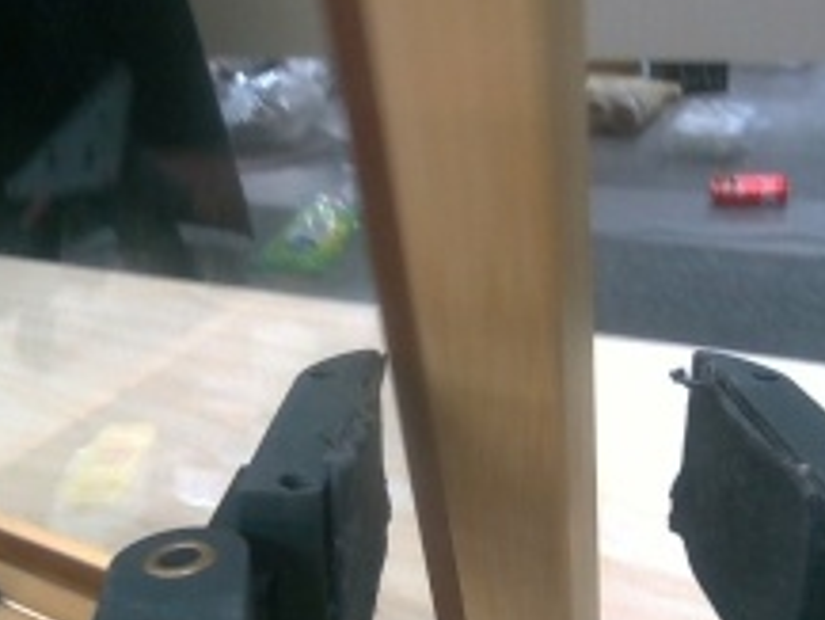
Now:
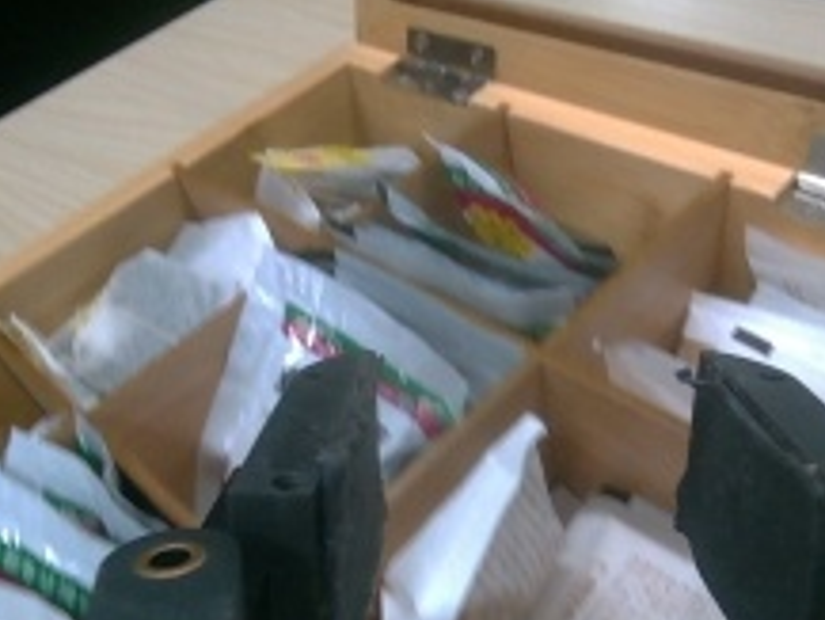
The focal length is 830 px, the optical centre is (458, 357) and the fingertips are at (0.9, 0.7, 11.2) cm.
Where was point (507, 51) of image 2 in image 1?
[1, 577]
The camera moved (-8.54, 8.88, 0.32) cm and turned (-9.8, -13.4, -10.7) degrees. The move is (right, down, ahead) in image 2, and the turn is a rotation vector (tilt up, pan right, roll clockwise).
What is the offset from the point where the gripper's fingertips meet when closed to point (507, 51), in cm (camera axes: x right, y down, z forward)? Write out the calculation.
Same point in image 1: (1, 577)
Lens distortion: small
With the camera's turn undone = (1, 577) rotated by (9.8, 13.4, 10.7) degrees = (219, 356)
Parallax in y = 356 - 51 = 305 px
Pixels from centre = 356 - 357 = -1 px
Depth = (focal length · move down - pixels from centre · move ahead) / parallax = (830 · 8.88 - (-1) · 0.32) / 305 = (7370.4 - (-0.32)) / 305 = 7370.72 / 305 = 24.2 cm
Right of the camera = (x - centre x) · depth / focal length = (507 - 458) · 24.2 / 830 = 1.4 cm
Down from the camera = (y - centre y) · depth / focal length = (51 - 357) · 24.2 / 830 = -8.9 cm
From the fingertips = (right, down, depth) - fingertips = (1.4, -8.9, 24.2) - (0.9, 0.7, 11.2) = (0.5, -9.6, 13.0) cm
Between the fingers? no
